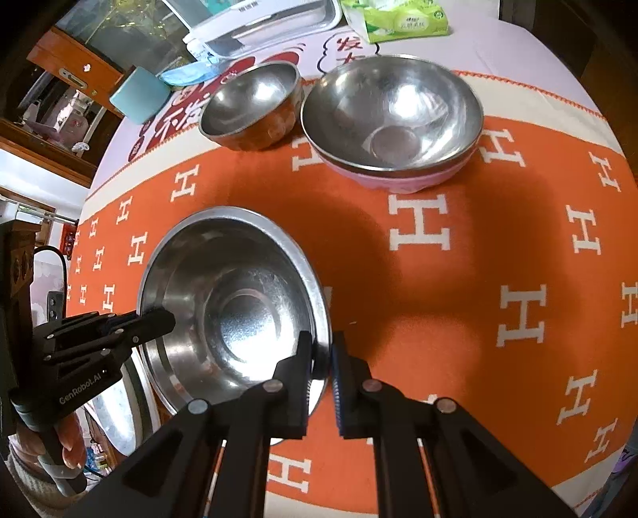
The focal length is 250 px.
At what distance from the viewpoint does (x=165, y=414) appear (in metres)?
0.211

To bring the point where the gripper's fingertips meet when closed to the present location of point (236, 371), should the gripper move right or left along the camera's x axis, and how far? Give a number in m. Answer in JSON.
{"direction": "left", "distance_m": 0.067}

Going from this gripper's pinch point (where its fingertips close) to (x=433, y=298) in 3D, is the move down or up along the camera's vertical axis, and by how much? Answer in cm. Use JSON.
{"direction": "up", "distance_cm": 2.0}

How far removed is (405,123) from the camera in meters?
0.149

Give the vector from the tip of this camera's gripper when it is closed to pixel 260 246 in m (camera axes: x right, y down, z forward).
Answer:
(-0.040, -0.054, 0.023)

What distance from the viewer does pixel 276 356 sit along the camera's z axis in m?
0.166

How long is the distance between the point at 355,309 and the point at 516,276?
0.127 m

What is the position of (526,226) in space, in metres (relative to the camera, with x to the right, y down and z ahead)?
(0.164, -0.038, 0.139)

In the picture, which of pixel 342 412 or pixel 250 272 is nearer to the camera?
pixel 342 412

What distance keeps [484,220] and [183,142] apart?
0.384 m

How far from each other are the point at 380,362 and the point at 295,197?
0.150 metres

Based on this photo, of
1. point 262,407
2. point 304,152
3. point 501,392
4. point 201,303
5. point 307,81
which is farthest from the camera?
point 307,81

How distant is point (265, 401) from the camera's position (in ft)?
0.225

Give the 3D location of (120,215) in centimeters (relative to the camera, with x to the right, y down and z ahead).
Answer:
(-34.6, -10.2, 30.9)

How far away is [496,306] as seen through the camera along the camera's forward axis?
14.0 cm

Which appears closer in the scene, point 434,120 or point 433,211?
point 434,120

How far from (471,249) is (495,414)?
12.8 centimetres

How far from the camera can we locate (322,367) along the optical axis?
0.357ft

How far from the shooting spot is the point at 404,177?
0.386 feet

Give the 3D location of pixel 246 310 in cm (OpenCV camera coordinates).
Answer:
(-5.5, 2.7, 17.6)

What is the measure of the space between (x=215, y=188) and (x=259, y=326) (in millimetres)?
161

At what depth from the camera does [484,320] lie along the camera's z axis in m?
0.142

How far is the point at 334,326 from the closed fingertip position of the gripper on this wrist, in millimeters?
46

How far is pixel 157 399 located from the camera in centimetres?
21.7

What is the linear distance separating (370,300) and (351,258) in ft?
0.111

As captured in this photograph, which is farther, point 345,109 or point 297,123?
point 297,123

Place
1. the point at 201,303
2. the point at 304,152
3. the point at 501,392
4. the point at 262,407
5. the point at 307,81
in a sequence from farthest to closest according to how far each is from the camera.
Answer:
the point at 307,81
the point at 304,152
the point at 201,303
the point at 501,392
the point at 262,407
